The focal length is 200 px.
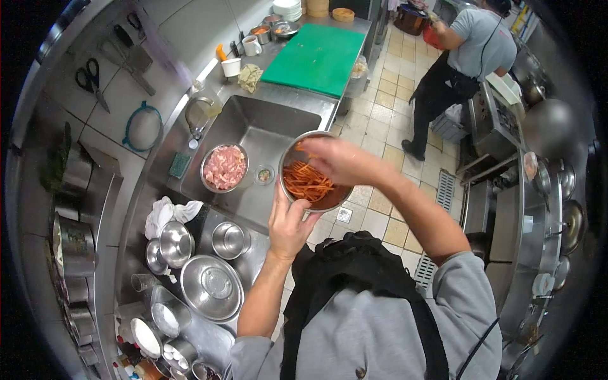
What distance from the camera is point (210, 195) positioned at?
101.0cm

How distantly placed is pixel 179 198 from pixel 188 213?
7.9 centimetres

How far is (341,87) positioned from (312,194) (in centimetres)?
57.8

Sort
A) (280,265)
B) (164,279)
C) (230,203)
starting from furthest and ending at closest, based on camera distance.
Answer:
(230,203) → (164,279) → (280,265)

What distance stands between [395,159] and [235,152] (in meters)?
1.440

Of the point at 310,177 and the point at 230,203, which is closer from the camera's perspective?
the point at 310,177

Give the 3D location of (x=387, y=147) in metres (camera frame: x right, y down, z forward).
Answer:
(0.777, -0.394, 1.719)

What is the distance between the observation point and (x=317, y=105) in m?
0.779

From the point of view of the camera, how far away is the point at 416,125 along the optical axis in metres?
1.500

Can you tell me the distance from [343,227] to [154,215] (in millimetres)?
1334

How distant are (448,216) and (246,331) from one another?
0.435 metres

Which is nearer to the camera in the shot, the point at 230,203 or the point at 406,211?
the point at 406,211

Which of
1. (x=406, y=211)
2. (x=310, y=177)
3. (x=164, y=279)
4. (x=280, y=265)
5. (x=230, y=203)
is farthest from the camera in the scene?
(x=230, y=203)

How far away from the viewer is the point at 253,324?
316 millimetres

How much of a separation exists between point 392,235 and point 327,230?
55.3 centimetres

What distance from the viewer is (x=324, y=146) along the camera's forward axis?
0.315m

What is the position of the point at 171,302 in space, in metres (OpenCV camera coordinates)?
(-0.542, 0.459, 0.549)

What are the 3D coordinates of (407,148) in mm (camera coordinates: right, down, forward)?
(980, -389, 1669)

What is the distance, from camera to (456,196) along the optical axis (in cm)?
159.9

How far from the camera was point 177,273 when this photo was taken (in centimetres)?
63.8

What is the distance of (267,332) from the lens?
0.323 metres

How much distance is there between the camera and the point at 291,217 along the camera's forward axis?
339 mm
